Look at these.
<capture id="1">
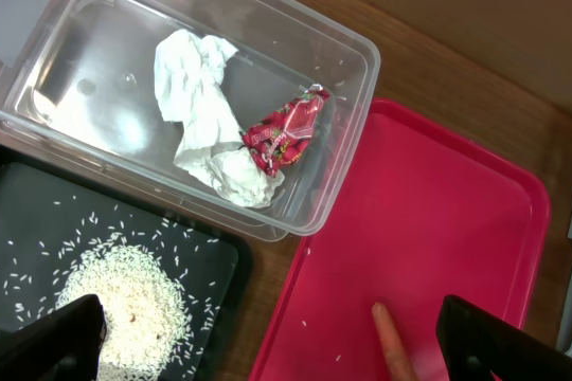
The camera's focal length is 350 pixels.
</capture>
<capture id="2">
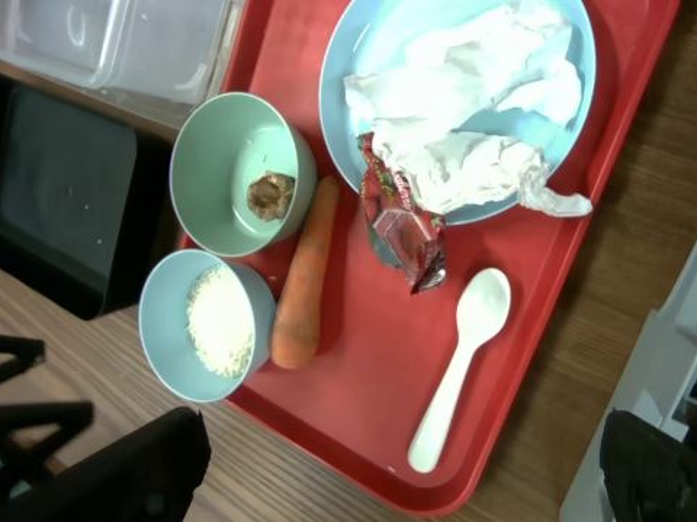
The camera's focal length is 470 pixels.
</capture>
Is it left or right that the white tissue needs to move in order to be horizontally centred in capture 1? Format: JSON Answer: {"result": "right"}
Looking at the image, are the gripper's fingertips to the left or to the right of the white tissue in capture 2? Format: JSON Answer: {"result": "left"}
